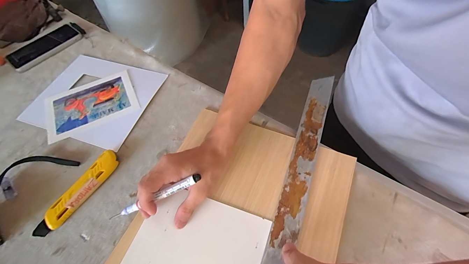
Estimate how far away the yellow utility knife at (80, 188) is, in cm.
35.8
